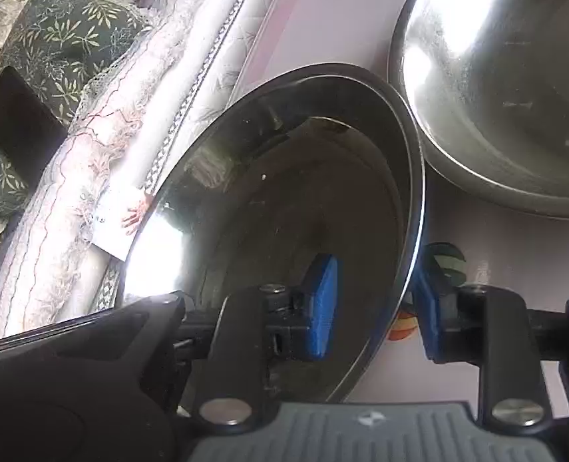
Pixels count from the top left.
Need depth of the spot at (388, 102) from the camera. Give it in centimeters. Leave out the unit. 17
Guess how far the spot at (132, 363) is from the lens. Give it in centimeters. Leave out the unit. 7
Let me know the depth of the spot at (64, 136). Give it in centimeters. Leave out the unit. 50
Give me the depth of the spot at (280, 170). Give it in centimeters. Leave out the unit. 22
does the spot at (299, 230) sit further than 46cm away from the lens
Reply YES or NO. NO
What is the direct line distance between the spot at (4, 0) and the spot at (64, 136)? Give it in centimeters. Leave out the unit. 35
